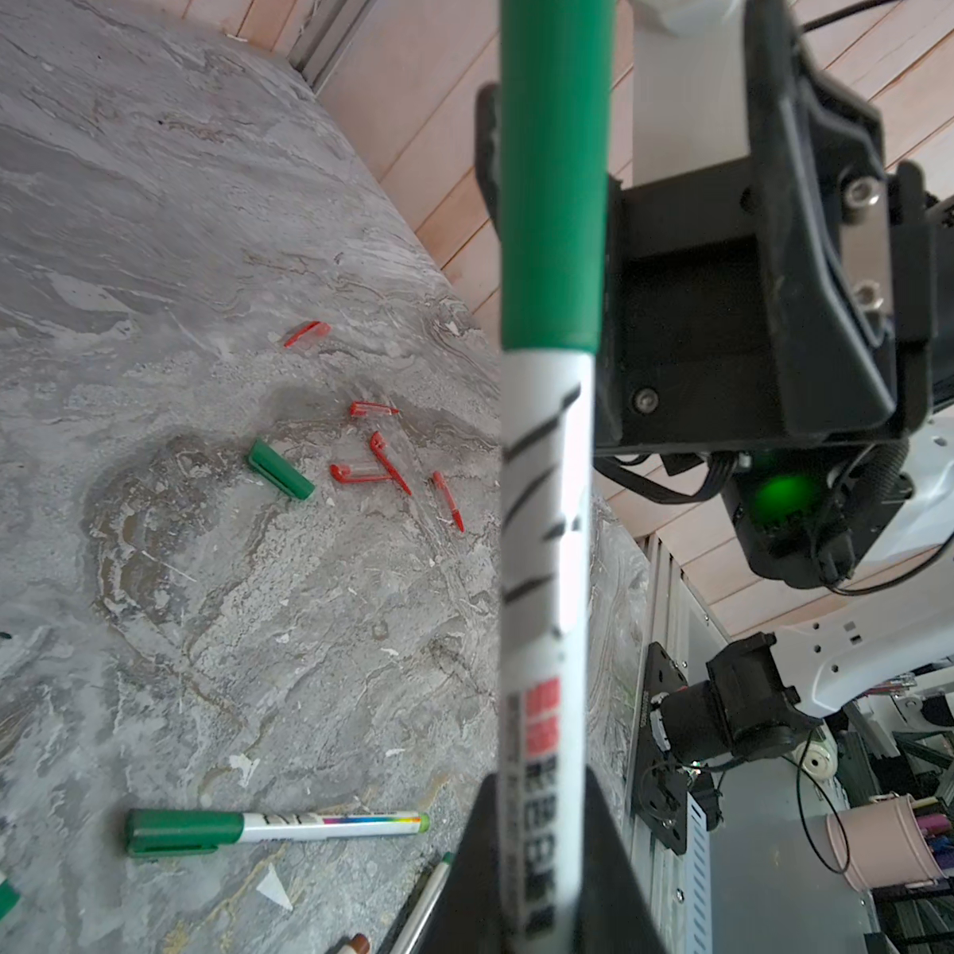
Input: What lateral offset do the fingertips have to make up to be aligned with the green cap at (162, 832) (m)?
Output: I'd say 0.139 meters to the left.
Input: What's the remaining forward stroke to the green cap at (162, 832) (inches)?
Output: Approximately 2.4 inches.
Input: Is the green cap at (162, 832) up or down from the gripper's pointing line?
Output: The gripper should go down.
